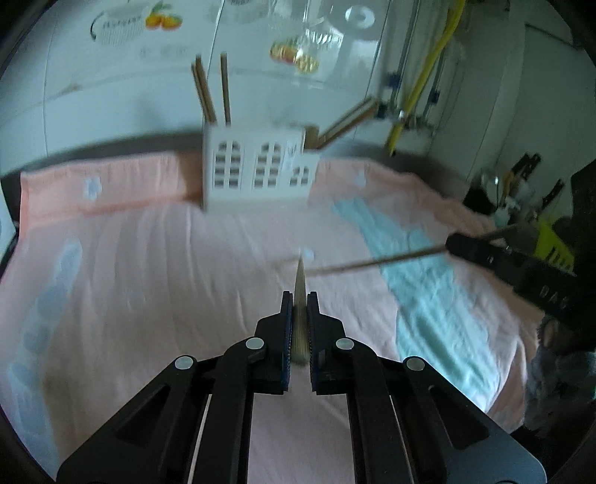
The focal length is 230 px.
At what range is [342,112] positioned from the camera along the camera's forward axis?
1.412 ft

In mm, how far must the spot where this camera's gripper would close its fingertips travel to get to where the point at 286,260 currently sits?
171

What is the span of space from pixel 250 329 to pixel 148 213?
0.25 metres

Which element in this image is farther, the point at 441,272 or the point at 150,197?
the point at 441,272

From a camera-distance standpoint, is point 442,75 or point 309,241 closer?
point 309,241

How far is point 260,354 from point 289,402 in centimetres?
13.0

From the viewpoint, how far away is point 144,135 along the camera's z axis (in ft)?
0.95

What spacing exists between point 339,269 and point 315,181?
23.3 cm

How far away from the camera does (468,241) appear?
13.5cm

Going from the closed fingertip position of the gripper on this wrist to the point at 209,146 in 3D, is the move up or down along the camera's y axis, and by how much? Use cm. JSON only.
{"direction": "up", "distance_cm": 16.4}

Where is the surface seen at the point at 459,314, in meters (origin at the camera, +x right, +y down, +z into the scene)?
(0.245, 0.113, 0.277)

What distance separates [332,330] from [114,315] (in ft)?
0.74

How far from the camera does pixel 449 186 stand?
1.865 ft

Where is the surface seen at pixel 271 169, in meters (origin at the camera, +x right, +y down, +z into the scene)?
(-0.044, -0.110, 0.338)

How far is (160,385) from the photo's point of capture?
52 mm

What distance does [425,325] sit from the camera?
24.8cm

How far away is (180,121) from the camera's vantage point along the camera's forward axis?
314 millimetres

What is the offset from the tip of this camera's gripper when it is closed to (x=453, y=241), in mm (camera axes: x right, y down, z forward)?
(115, -35, 14)

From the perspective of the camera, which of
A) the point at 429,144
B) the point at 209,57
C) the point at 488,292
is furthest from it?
the point at 429,144

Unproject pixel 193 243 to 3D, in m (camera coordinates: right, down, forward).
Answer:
(-0.143, 0.004, 0.285)

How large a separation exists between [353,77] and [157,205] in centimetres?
45.1

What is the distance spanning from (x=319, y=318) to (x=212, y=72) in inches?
15.43

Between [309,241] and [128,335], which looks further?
[309,241]

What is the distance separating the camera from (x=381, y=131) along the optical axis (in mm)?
504

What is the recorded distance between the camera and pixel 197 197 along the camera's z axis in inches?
14.50

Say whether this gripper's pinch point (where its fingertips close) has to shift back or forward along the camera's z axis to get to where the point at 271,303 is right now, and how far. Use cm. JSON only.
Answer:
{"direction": "forward", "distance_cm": 11.0}

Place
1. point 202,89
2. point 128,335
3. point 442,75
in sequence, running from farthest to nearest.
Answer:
point 442,75 → point 202,89 → point 128,335
